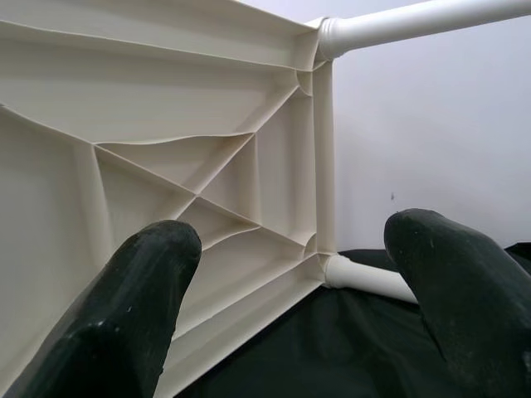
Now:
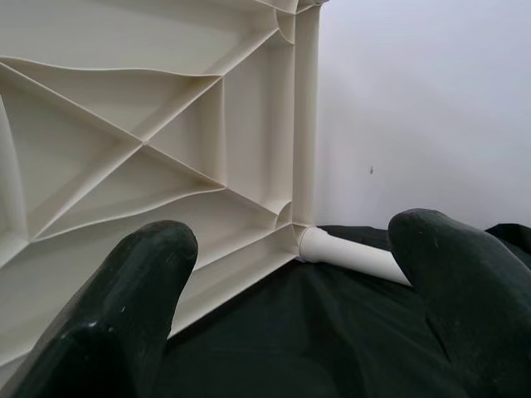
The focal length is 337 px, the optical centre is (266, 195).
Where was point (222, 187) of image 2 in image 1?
[258, 226]
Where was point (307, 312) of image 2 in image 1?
[338, 335]
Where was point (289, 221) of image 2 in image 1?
[315, 251]
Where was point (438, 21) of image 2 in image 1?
[435, 61]
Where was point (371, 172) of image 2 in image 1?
[385, 199]
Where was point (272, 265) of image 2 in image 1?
[301, 293]
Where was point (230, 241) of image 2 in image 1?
[264, 273]
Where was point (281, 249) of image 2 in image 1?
[308, 277]
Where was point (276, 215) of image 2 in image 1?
[303, 246]
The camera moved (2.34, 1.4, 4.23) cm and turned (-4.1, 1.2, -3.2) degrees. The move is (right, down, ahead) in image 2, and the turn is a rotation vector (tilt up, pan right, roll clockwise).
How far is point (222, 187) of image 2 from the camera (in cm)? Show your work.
Same point in image 1: (258, 226)
Lens distortion: small
Corrected for the turn = (258, 226) rotated by (4.1, -1.2, 3.2) degrees = (250, 201)
Disparity in x = 250 - 222 = 28 px
Pixels from centre = 250 - 266 = -16 px
Depth = (focal length × move right - pixels from centre × move ahead) / disparity = (337 × 2.34 - (-16) × 4.23) / 28 = (788.58 - (-67.68)) / 28 = 856.26 / 28 = 30.6 cm
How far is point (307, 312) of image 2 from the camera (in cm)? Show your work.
Same point in image 1: (338, 335)
Lens distortion: small
Corrected for the turn = (338, 335) rotated by (4.1, -1.2, 3.2) degrees = (322, 310)
Disparity in x = 322 - 307 = 15 px
Pixels from centre = 322 - 266 = 56 px
Depth = (focal length × move right - pixels from centre × move ahead) / disparity = (337 × 2.34 - 56 × 4.23) / 15 = (788.58 - 236.88) / 15 = 551.7 / 15 = 36.8 cm
